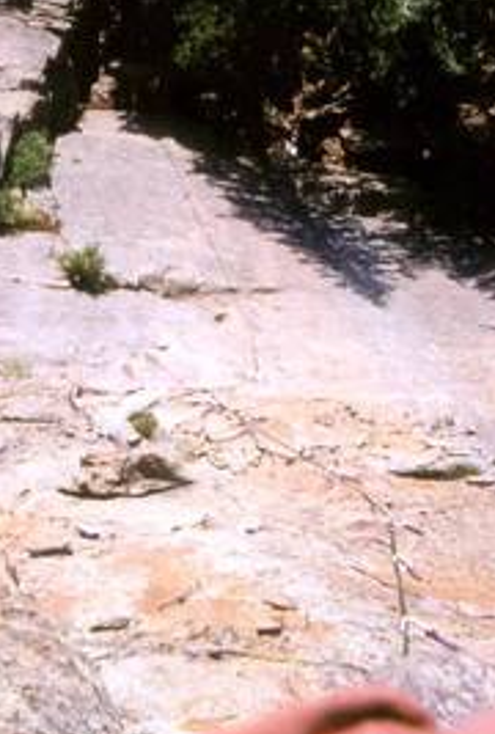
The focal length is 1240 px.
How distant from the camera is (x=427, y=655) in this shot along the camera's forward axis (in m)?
3.75

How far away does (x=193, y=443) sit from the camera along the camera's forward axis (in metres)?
5.62

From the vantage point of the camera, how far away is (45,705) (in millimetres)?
3237

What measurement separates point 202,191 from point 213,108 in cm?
209

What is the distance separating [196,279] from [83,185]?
1.90m

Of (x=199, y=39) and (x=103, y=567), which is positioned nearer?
(x=103, y=567)

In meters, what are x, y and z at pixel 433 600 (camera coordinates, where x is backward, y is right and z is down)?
(-4.42, 0.65, 0.81)

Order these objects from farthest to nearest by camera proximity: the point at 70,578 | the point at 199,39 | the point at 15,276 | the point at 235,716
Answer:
the point at 199,39 > the point at 15,276 > the point at 70,578 > the point at 235,716

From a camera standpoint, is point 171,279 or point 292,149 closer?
point 171,279

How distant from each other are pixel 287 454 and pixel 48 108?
7938mm

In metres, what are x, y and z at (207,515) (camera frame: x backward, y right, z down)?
(-4.87, -0.16, 0.58)

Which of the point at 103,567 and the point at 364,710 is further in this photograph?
the point at 103,567

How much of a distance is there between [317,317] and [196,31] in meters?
3.96

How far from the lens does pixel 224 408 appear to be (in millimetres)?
6139

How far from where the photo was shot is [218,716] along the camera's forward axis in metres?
3.49

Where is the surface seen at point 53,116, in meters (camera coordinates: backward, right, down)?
(-12.82, -2.05, -2.64)

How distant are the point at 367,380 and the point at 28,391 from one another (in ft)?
12.1

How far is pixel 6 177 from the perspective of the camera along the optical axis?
11211 millimetres

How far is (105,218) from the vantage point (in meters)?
11.2

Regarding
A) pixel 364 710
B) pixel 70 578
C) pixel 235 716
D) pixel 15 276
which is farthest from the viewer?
pixel 15 276

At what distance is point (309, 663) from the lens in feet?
12.5

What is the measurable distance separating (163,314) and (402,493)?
15.2ft

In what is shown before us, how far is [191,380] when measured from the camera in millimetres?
8495
